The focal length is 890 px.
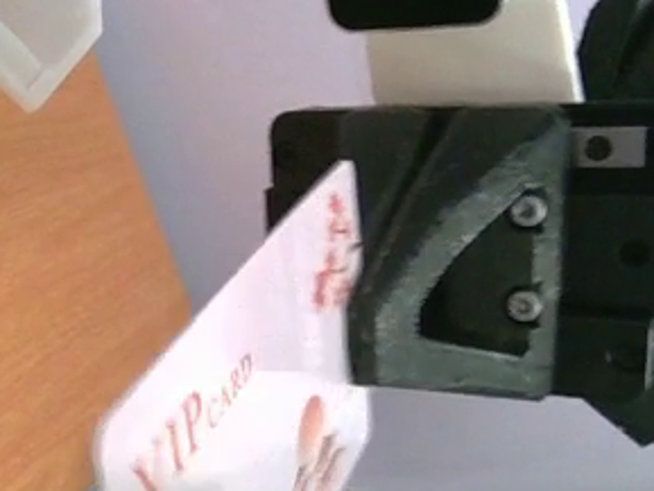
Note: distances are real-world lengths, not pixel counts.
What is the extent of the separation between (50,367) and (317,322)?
411 millimetres

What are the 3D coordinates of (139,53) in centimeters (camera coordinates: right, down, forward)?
(-15.7, -16.1, 73.5)

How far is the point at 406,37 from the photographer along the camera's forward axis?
0.214 meters

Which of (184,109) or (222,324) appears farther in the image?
(184,109)

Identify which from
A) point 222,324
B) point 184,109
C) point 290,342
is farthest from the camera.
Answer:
point 184,109

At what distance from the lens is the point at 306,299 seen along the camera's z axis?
13.4cm

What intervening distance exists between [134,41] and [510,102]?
574 millimetres

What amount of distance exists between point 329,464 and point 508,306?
69 millimetres

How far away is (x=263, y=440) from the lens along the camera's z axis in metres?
0.117

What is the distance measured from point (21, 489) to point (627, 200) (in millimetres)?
358

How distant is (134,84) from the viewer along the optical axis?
2.429ft

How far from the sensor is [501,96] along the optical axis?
0.214m

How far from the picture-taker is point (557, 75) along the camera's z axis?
0.209m

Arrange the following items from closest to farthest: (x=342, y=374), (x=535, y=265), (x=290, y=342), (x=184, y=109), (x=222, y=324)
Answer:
1. (x=222, y=324)
2. (x=290, y=342)
3. (x=342, y=374)
4. (x=535, y=265)
5. (x=184, y=109)

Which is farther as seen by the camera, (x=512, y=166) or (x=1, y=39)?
(x=1, y=39)

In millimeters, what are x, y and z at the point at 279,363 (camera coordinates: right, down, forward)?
(-7, 16, 122)

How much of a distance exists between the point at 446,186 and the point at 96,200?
0.497m

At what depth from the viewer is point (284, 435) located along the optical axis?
0.126 m

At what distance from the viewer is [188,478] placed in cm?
9.5

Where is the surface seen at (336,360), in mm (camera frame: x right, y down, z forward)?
(1, 19, 149)

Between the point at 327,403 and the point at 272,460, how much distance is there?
24 millimetres

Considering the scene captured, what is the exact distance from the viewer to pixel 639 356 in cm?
20.7

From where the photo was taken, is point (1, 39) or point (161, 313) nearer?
point (1, 39)
